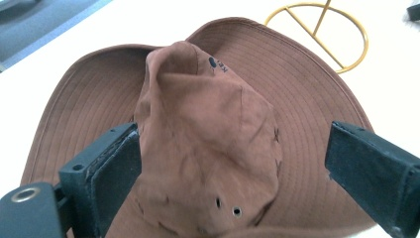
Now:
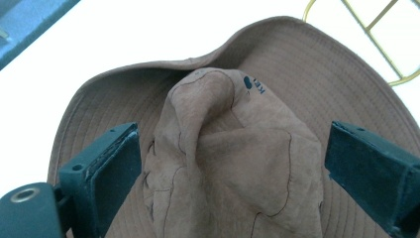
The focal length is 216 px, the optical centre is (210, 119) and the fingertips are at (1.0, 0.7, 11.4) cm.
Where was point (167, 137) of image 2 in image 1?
[143, 100]
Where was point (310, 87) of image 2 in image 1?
[268, 73]
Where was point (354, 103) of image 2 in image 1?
[303, 81]
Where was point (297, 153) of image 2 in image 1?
[248, 101]
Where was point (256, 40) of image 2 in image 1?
[222, 39]
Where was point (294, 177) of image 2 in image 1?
[245, 116]
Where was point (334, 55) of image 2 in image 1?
[284, 46]
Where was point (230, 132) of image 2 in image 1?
[188, 75]
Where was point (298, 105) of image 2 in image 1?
[259, 88]
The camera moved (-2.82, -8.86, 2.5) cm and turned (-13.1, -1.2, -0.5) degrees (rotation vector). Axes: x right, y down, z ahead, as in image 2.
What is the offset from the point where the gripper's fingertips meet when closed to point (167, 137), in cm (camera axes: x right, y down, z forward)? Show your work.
Match in image 1: (143, 100)
Lens distortion: small
With the camera's turn undone = (143, 100) rotated by (13.1, 1.2, 0.5) degrees = (145, 48)
Parallax in y = 48 - 137 = -89 px
Pixels from centre = 48 - 119 = -71 px
Depth = (focal length · move down - pixels from centre · move ahead) / parallax = (216 · (-8.86) - (-71) · 2.5) / (-89) = (-1913.76 - (-177.5)) / (-89) = -1736.26 / (-89) = 19.5 cm
Right of the camera = (x - centre x) · depth / focal length = (167 - 210) · 19.5 / 216 = -3.9 cm
Down from the camera = (y - centre y) · depth / focal length = (137 - 119) · 19.5 / 216 = 1.6 cm
From the fingertips = (right, down, depth) - fingertips = (-3.9, 1.6, 19.5) - (1.0, 0.7, 11.4) = (-4.9, 0.9, 8.1) cm
Would closing now pinch that exact spot? no
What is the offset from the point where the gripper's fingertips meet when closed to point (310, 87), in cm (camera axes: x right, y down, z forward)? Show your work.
Match in image 1: (268, 73)
Lens distortion: small
With the camera's turn undone = (268, 73) rotated by (13.1, 1.2, 0.5) degrees = (278, 18)
Parallax in y = 18 - 87 = -69 px
Pixels from centre = 18 - 119 = -101 px
Depth = (focal length · move down - pixels from centre · move ahead) / parallax = (216 · (-8.86) - (-101) · 2.5) / (-69) = (-1913.76 - (-252.5)) / (-69) = -1661.26 / (-69) = 24.1 cm
Right of the camera ≈ 11.3 cm
Down from the camera ≈ -3.5 cm
From the fingertips = (right, down, depth) - fingertips = (11.3, -3.5, 24.1) - (1.0, 0.7, 11.4) = (10.3, -4.2, 12.7) cm
Would closing now pinch that exact spot? no
